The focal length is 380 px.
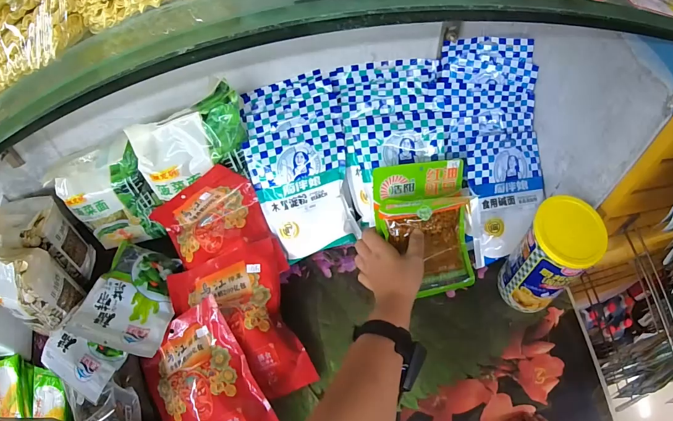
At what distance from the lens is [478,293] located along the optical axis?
1.859 feet

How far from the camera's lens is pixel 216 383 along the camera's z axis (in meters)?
0.478

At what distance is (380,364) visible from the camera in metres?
0.399

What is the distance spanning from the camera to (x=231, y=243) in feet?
1.954

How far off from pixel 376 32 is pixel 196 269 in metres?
0.466

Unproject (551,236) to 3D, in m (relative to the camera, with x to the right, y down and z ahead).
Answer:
(0.252, 0.028, 0.397)

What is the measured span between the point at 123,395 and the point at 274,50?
1.829 ft

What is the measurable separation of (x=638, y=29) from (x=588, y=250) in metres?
0.281

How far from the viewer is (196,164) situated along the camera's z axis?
0.571 meters

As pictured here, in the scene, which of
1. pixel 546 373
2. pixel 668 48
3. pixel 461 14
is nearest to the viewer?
pixel 461 14

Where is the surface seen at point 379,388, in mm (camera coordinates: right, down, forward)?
(39, 190, 375)

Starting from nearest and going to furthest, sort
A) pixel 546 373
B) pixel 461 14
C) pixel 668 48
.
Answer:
pixel 461 14, pixel 668 48, pixel 546 373

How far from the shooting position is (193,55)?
7.56 inches

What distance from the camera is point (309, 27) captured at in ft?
0.633

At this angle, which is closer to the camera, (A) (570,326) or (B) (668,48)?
(B) (668,48)

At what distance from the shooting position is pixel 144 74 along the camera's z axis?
0.193 meters

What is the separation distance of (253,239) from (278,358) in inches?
7.45

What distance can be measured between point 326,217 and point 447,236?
7.64 inches

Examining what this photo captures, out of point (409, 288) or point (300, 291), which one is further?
point (300, 291)

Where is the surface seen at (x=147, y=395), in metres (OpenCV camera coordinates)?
(-0.325, 0.279, 0.508)

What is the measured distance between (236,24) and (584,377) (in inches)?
25.10

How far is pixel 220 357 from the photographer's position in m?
0.501
